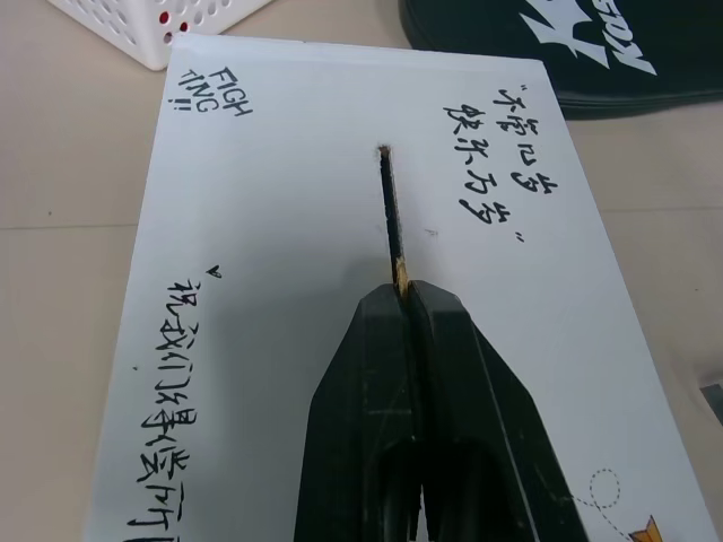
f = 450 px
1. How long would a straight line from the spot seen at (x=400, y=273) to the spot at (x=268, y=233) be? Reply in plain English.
roughly 4.2 centimeters
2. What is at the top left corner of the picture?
A white plastic object with holes
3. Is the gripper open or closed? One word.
Closed
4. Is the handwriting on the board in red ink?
No, it's in black ink.
